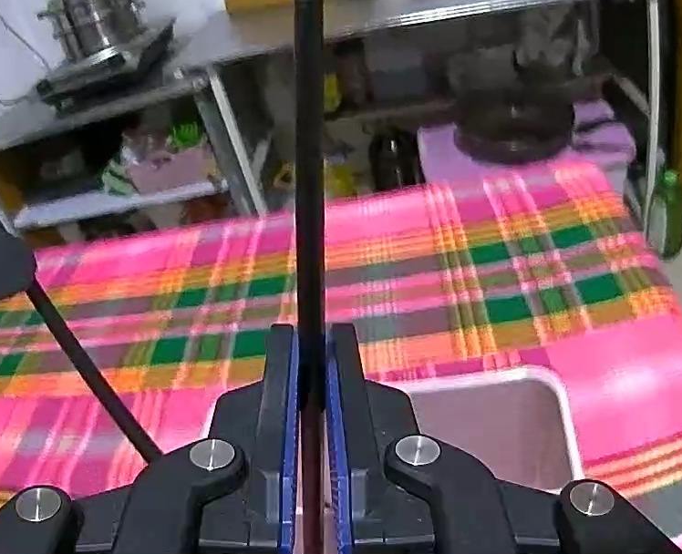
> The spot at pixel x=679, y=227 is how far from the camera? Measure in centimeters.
Around 126.7 centimeters.
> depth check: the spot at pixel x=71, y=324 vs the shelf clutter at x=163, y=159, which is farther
The shelf clutter at x=163, y=159 is more distant.
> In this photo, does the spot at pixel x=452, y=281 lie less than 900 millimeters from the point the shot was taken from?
Yes
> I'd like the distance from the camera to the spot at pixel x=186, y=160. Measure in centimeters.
Estimated at 126.6 centimeters.
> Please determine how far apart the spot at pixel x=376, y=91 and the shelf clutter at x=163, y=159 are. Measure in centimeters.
~60.8 centimeters
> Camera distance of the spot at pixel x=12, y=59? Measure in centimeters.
I'd estimate 141.2 centimeters.
